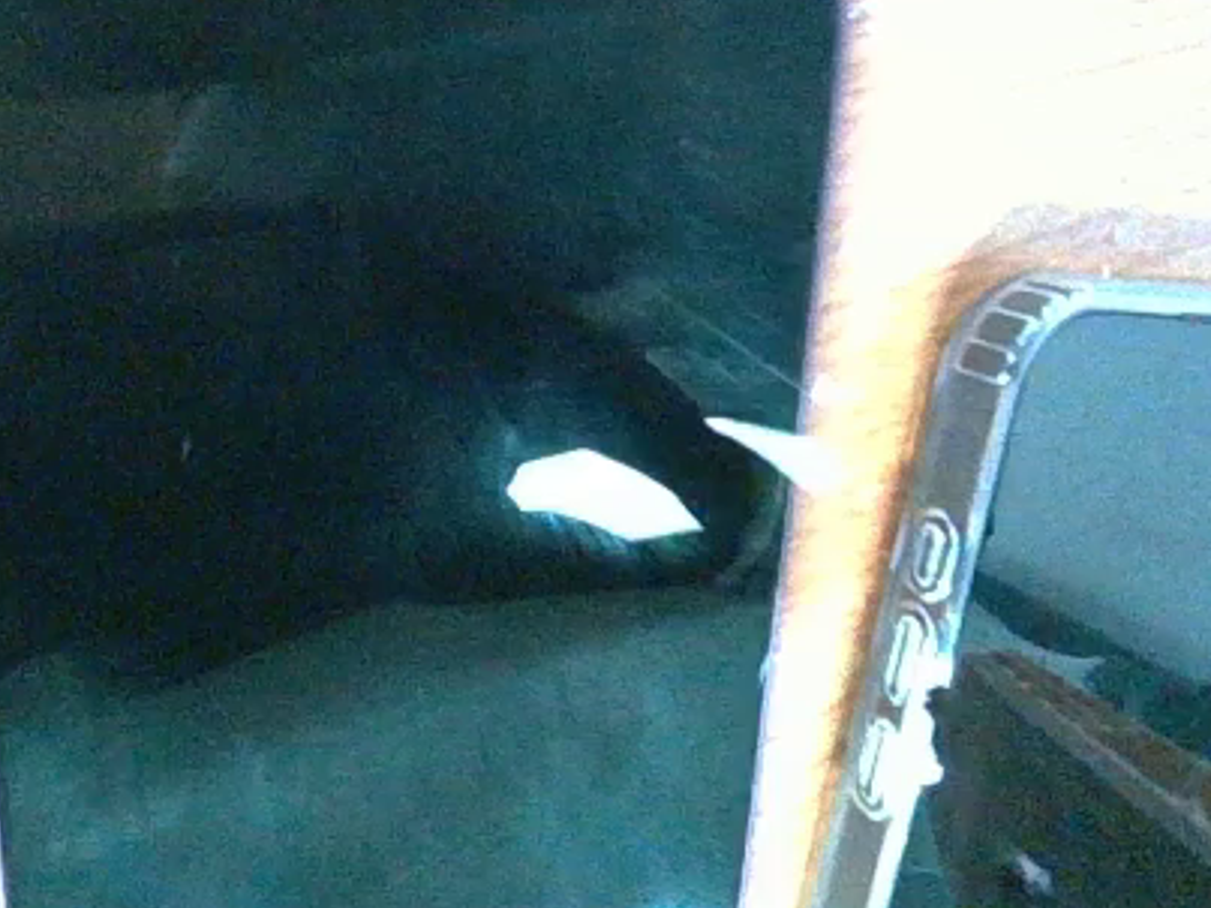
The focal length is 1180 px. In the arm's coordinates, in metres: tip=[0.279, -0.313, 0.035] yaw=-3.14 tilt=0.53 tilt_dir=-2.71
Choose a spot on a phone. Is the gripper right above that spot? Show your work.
Phone: pixel (374, 184)
Where the gripper would land: (410, 681)
Gap right in the picture ≈ -0.003 m
Gap up in the picture ≈ 0.043 m
Picture right, in the arm's axes = (cos(yaw), sin(yaw)) = (cos(-3.14), sin(-3.14)) = (-1.000, -0.002)
Picture up, in the arm's axes = (-sin(yaw), cos(yaw)) = (0.002, -1.000)
Move = gap right × picture right + gap up × picture up = -0.003 × (-1.000, -0.002) + 0.043 × (0.002, -1.000) = (0.003, -0.043) m
Goal = tip + move = (0.279, -0.313) + (0.003, -0.043) = (0.282, -0.356) m
Length of the move = √(0.003² + (-0.043)²) = 0.043 m
Lined up (within 0.02 m)? 0.043 ≥ 0.02, so no
